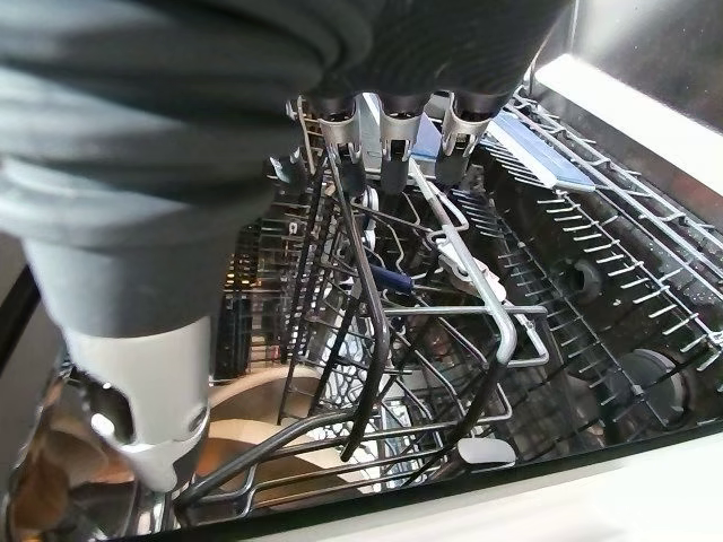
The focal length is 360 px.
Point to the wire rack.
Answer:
(476, 304)

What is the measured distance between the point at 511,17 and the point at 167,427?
0.420 feet

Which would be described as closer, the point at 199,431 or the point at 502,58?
the point at 502,58

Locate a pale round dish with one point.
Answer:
[261, 439]

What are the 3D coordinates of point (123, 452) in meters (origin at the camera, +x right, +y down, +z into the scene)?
(-0.064, 0.047, 0.103)

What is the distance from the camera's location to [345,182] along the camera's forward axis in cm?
19.3

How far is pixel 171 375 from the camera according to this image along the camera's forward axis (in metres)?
0.083

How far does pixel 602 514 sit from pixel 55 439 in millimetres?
256

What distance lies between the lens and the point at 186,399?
100 mm

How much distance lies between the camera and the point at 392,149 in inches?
6.44

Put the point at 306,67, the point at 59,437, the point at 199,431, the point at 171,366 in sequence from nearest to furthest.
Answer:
the point at 306,67, the point at 171,366, the point at 199,431, the point at 59,437

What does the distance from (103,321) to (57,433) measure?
0.164 metres

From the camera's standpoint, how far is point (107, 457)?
7.66 inches

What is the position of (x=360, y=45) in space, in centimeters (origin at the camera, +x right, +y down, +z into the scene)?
(0.3, -4.2, 6.2)

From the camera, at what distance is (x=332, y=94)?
0.087 meters

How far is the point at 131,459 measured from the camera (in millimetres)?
108

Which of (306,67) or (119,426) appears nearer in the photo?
(306,67)

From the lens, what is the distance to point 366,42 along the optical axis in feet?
0.209

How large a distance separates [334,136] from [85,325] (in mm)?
114
